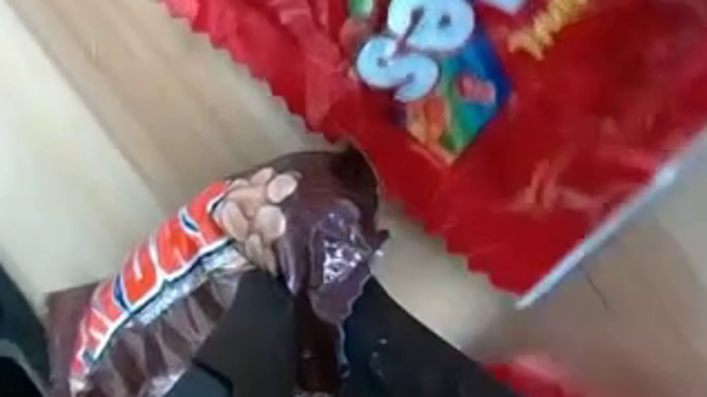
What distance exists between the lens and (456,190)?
0.10m

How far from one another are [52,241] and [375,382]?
110 mm

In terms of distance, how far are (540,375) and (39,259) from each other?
117 mm

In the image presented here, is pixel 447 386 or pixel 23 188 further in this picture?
pixel 23 188

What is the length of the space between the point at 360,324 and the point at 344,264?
1.1 cm

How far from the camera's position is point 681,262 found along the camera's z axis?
0.312 ft

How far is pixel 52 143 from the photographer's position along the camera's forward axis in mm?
145

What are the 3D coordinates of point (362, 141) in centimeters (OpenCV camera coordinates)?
(0.1, -0.8, 10.4)

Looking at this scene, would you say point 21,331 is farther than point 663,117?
Yes

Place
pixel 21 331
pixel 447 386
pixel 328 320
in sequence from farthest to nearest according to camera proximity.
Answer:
pixel 21 331
pixel 328 320
pixel 447 386

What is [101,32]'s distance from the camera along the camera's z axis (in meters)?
0.12

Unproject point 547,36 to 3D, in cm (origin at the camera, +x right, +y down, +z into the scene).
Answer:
(2.2, -1.8, 8.6)

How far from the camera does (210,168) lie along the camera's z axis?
0.412ft

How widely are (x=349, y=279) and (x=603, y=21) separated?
0.141 ft

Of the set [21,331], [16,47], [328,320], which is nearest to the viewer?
[328,320]

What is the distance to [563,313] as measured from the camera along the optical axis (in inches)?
4.13

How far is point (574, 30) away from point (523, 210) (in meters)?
0.02

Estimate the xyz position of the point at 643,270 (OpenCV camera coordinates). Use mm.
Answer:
(36, 9, 98)

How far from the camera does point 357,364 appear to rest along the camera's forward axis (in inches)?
3.19

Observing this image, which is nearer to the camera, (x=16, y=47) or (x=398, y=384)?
(x=398, y=384)

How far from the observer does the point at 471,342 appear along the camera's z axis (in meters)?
0.12

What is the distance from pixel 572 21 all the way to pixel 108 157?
9.1 cm

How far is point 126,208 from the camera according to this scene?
14.1cm
